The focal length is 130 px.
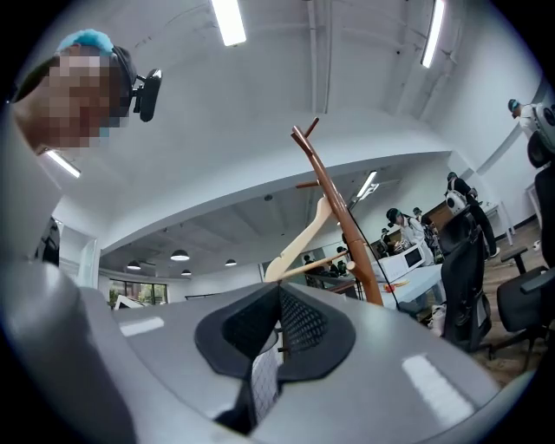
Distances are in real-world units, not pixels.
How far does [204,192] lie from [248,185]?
58.5 cm

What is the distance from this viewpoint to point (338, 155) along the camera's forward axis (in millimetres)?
1400

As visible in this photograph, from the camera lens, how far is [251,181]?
1392 mm

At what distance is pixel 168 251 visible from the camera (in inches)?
185.19

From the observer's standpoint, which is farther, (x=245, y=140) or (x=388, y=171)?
(x=388, y=171)

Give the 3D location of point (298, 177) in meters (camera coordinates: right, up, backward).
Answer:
(0.205, 0.462, -1.383)

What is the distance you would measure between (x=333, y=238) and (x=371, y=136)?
5209 mm

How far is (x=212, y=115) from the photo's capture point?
158.2 centimetres

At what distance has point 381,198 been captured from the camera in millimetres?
4043

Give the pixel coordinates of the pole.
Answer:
[342,226]

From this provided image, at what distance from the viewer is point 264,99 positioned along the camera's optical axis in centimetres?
157.3

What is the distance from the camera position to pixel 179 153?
5.752 feet

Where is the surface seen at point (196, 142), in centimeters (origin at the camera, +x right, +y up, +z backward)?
(-139.1, 128.1, -177.4)

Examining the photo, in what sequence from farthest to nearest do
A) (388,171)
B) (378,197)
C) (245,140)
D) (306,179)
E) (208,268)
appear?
(208,268)
(378,197)
(388,171)
(245,140)
(306,179)

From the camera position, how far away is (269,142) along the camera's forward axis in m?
1.660

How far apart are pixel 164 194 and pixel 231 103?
5.571 ft

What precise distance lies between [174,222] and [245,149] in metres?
1.408

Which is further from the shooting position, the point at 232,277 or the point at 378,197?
the point at 232,277
